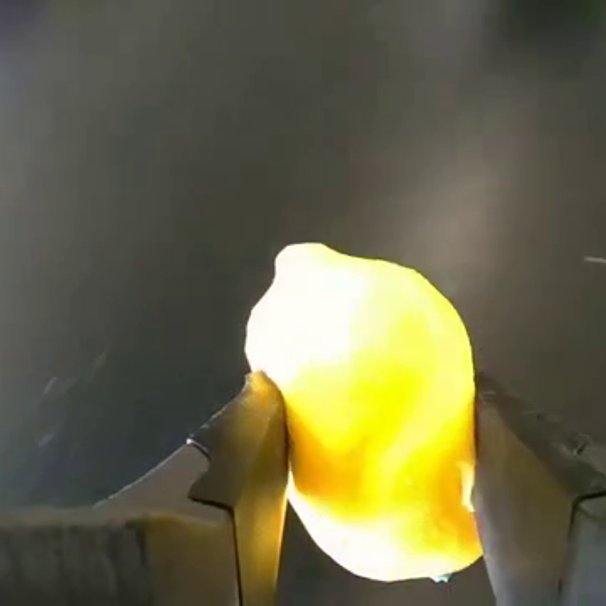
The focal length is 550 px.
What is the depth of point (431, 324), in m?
0.089
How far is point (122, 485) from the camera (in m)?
0.167
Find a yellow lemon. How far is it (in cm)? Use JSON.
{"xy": [357, 335], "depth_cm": 8.4}
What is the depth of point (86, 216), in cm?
18.5
